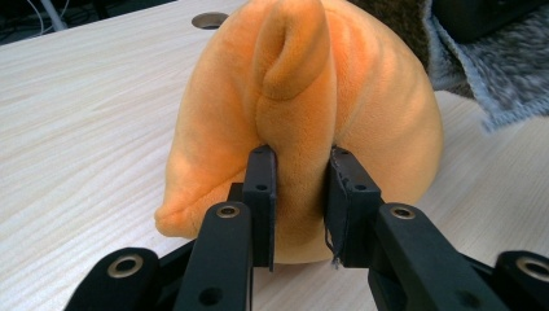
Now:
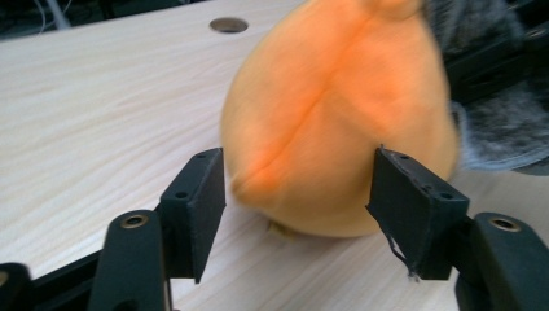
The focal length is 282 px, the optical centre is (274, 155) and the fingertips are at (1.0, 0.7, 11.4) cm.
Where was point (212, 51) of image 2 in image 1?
[193, 48]
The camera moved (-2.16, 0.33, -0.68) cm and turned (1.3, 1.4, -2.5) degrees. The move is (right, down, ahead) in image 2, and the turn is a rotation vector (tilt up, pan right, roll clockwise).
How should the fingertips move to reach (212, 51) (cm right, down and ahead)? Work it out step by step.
In image 1: (193, 48)
Lens distortion: small
Without the rotation = (193, 48) rotated by (-1.3, -1.4, 2.5) degrees = (191, 51)
Disparity in x = 191 − 212 = -21 px
Pixels from centre = 191 − 274 = -83 px
Depth = (focal length × move right − pixels from centre × move ahead) / disparity = (282 × (-2.16) − (-83) × (-0.68)) / (-21) = (-609.12 − 56.44) / (-21) = -665.56 / (-21) = 31.7 cm
Right of the camera = (x − centre x) × depth / focal length = (212 − 274) × 31.7 / 282 = -7.0 cm
Down from the camera = (y − centre y) × depth / focal length = (51 − 155) × 31.7 / 282 = -11.7 cm
Offset = (right, down, depth) − fingertips = (-7.0, -11.7, 31.7) − (1.0, 0.7, 11.4) = (-8.0, -12.4, 20.3) cm
Would the fingertips close on that exact spot? no
